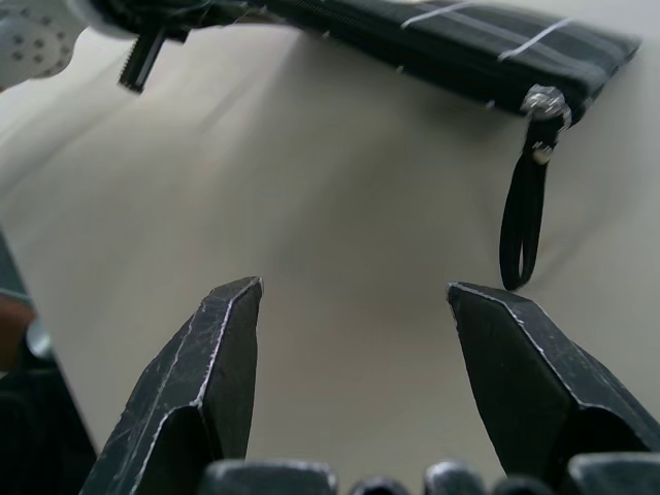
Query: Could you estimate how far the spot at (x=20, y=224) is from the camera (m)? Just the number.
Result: 0.284
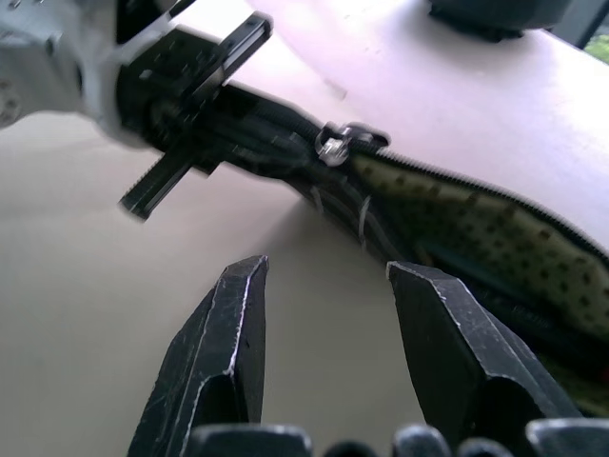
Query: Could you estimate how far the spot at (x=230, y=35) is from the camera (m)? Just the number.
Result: 0.176
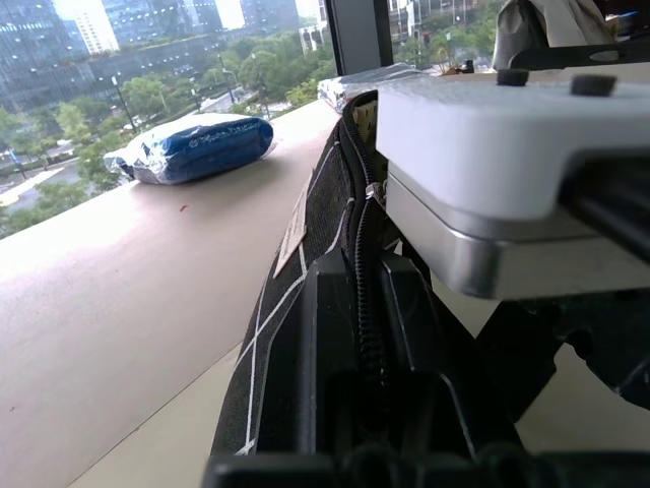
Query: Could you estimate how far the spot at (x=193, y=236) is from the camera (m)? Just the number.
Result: 0.377
